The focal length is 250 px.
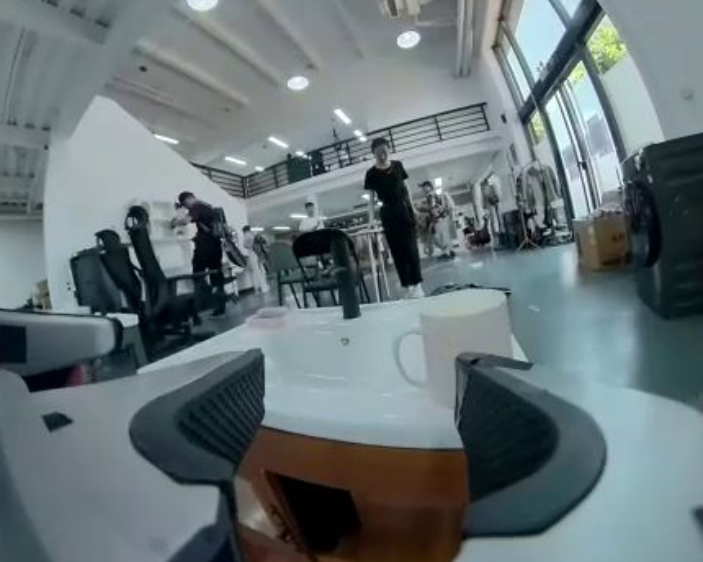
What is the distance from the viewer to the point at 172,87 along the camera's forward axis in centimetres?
431.5

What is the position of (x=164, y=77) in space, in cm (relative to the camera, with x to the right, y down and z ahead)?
(-474.1, -472.8, 392.7)

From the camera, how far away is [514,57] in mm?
2969

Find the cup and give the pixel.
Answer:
(463, 343)

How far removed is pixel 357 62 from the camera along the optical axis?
4.84 metres

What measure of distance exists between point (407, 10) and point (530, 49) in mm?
2497

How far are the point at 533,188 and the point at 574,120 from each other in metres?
1.25

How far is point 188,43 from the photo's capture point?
10.811 ft

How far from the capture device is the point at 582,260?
1823 millimetres

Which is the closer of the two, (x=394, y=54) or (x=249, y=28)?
(x=249, y=28)

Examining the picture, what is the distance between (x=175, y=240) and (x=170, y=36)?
4.57 metres

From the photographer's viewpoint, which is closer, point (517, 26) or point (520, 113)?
point (517, 26)

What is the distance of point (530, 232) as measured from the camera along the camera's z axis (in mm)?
3580

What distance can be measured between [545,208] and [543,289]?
2.56m

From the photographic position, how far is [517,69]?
3053 mm

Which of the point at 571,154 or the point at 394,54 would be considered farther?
the point at 394,54

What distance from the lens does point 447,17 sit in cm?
306.3

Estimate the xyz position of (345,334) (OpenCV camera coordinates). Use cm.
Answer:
(-1.2, 10.8, 50.4)
